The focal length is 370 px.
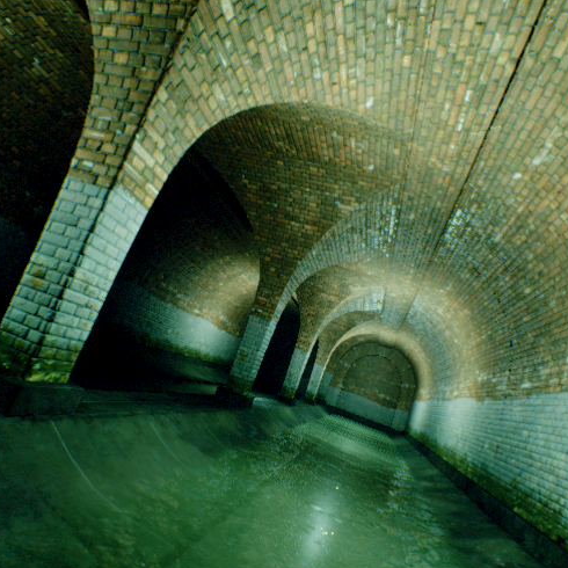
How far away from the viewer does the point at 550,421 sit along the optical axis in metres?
4.67

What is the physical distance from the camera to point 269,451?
5791 millimetres

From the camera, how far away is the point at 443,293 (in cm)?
947

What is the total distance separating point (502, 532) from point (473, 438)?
3318mm

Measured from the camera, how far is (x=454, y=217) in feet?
21.0

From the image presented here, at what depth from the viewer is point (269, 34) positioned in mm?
3461

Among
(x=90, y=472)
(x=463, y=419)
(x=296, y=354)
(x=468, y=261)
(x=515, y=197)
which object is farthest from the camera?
(x=296, y=354)

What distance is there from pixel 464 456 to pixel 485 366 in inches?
78.4

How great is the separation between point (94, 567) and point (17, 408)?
1.29m

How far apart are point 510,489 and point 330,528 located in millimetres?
3033

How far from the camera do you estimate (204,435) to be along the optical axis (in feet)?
15.4

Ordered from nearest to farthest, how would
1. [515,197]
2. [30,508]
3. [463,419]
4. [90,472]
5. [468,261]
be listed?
1. [30,508]
2. [90,472]
3. [515,197]
4. [468,261]
5. [463,419]

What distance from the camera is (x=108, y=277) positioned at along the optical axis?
318cm

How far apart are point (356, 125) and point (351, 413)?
1849 centimetres

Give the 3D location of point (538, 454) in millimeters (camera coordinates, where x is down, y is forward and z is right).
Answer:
(2247, 4675, 3321)

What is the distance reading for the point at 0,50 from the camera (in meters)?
5.76

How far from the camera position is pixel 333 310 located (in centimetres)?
1220

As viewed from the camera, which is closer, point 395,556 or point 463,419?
point 395,556

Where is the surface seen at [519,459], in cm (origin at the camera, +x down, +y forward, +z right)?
(254, 514, 339)

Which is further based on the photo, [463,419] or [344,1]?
[463,419]

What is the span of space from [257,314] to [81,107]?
4.93 m

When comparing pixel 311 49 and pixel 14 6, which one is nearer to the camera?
pixel 311 49

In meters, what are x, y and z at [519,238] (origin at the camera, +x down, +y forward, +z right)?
(-0.64, 5.51, 3.46)
